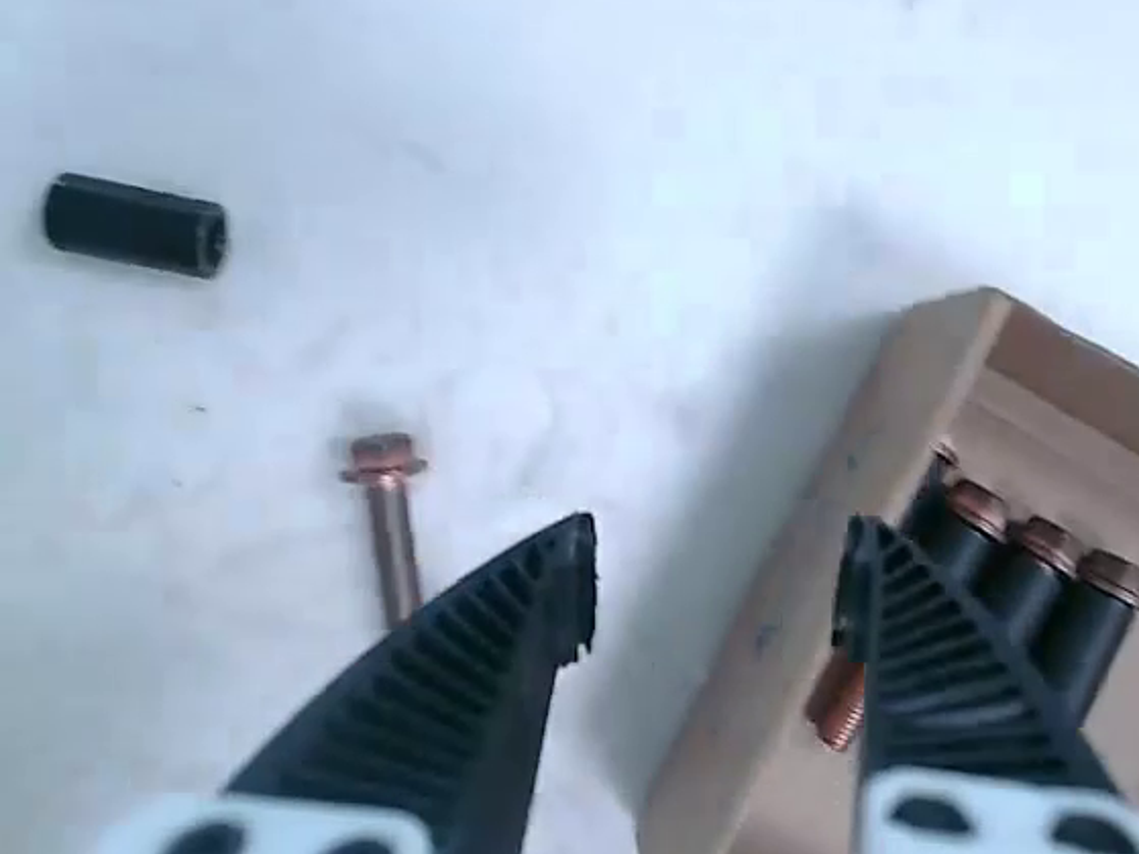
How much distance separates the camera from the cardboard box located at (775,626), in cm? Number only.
20.3

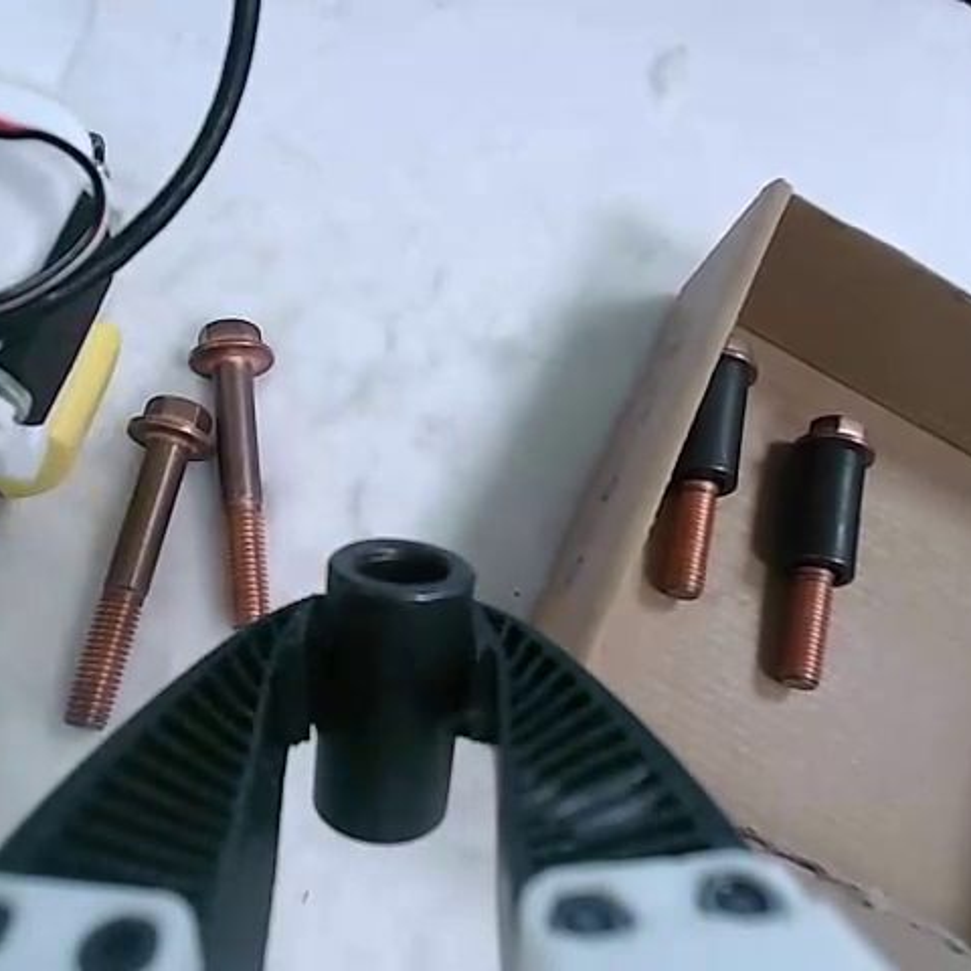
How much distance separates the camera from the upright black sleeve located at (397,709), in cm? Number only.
11.9

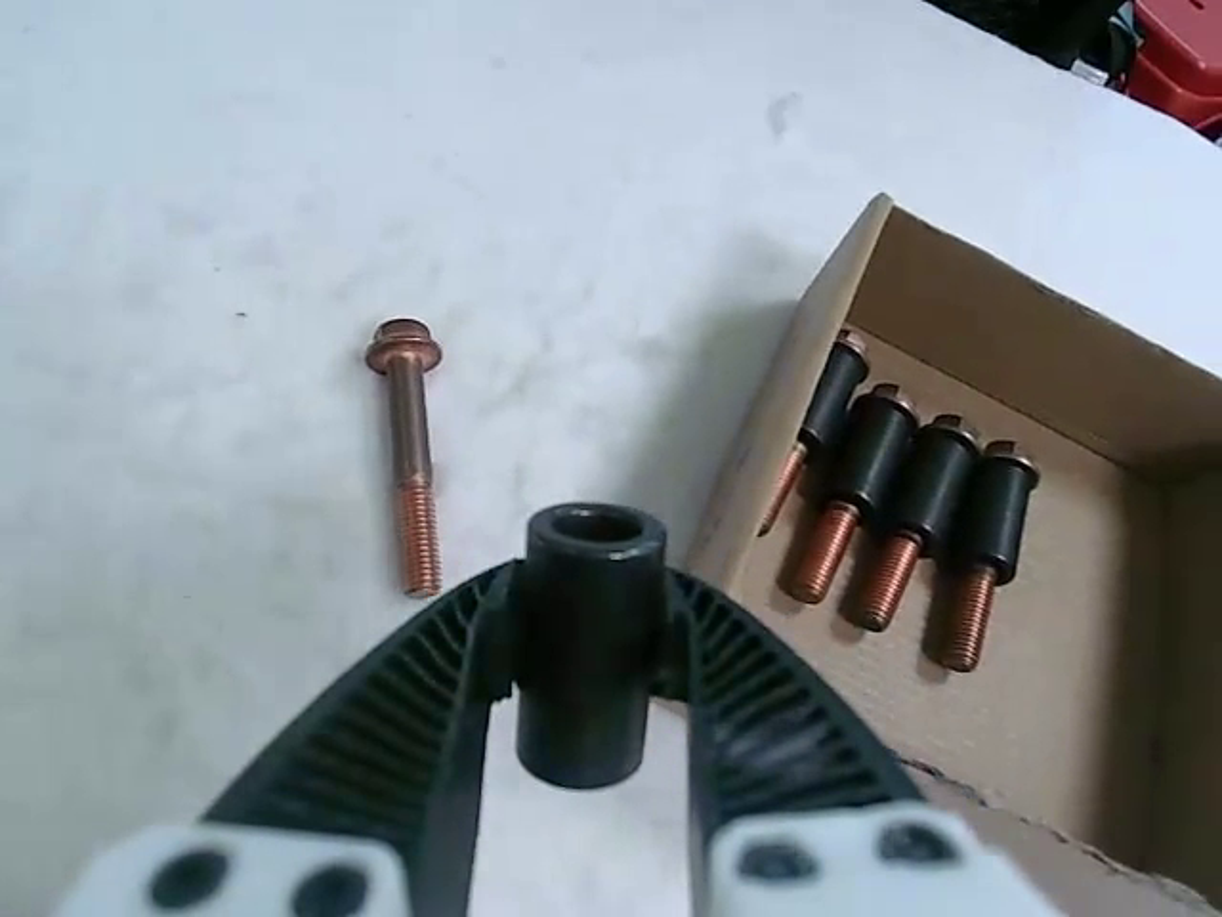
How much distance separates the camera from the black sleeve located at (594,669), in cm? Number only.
12.1

